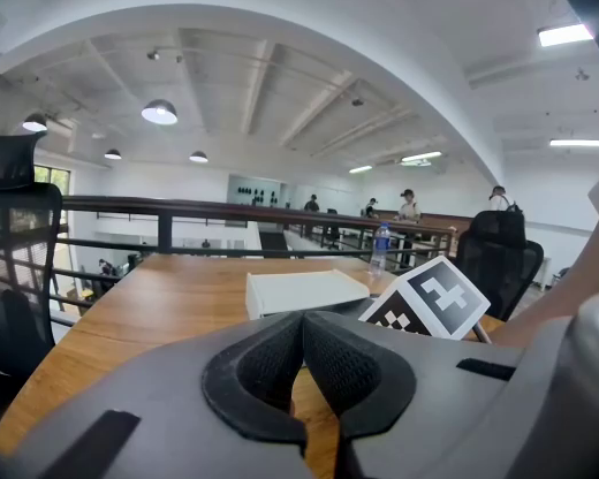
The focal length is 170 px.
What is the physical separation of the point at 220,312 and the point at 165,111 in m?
2.742

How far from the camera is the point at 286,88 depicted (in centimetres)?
303.4

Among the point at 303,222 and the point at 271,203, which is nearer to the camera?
the point at 303,222

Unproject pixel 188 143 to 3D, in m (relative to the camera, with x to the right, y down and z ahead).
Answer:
(-3.592, -3.050, 4.522)

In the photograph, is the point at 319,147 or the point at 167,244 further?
the point at 319,147

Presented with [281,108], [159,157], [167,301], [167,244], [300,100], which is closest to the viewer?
[167,301]

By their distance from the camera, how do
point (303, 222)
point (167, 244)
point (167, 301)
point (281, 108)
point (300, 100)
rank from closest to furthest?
point (167, 301)
point (167, 244)
point (303, 222)
point (300, 100)
point (281, 108)

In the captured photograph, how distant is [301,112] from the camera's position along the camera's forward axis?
3.938 metres

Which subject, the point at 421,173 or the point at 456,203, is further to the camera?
the point at 421,173

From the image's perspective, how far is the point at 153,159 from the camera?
4.332 m

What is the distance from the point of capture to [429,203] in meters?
4.654

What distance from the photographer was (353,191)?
626.6 centimetres

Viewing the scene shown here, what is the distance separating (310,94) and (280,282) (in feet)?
14.479

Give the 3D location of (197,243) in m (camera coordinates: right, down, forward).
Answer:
(-3.240, 0.163, 5.066)

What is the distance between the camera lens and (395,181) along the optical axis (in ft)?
17.773

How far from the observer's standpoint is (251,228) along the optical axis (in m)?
5.247

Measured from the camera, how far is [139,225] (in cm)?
455.8

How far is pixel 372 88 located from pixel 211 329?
13.027ft

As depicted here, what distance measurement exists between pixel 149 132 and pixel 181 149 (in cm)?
121.3

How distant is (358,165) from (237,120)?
432.6 centimetres

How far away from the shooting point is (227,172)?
5.287m

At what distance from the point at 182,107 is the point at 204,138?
1330 millimetres

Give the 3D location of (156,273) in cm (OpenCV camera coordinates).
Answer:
(-44.0, 11.1, 44.3)
